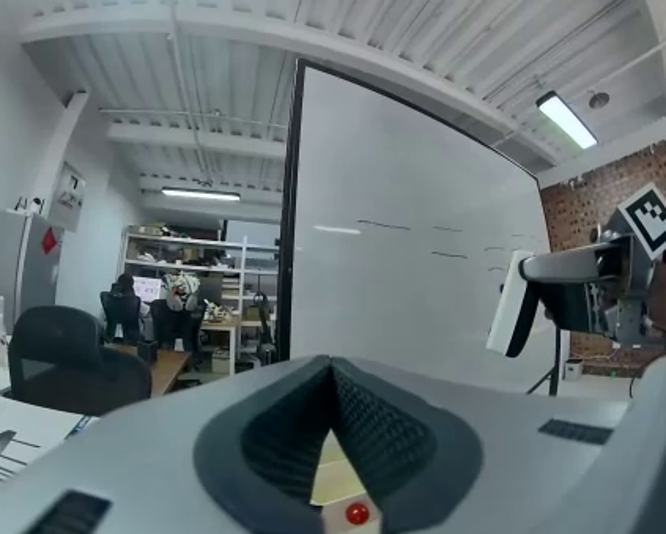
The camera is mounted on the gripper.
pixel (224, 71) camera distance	1.6 m.
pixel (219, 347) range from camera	3.5 m.
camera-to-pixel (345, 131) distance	0.4 m.
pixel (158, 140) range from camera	2.2 m.
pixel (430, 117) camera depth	0.6 m.
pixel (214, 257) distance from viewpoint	4.0 m.
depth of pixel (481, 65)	1.4 m.
